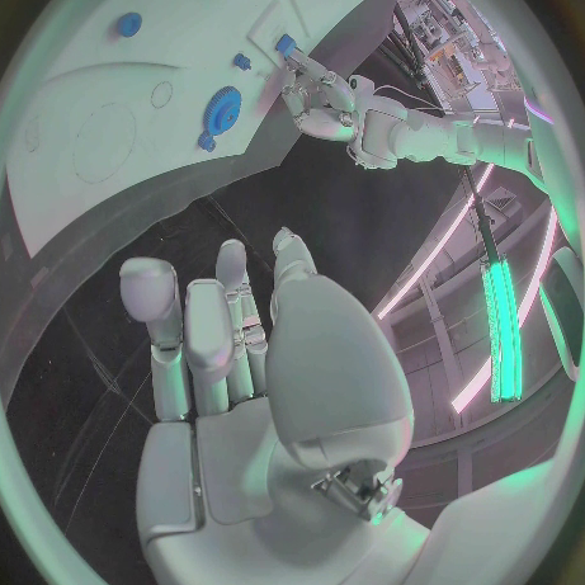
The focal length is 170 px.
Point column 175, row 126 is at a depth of thirteen centimetres.
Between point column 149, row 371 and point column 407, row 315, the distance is three hundred nineteen centimetres.
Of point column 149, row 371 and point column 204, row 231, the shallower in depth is point column 149, row 371.
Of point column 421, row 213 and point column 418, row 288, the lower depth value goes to point column 421, row 213.
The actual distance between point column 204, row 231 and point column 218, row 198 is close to eighteen centimetres.
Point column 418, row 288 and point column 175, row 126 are two hundred ninety-seven centimetres apart.
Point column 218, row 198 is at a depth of eighty-five centimetres.
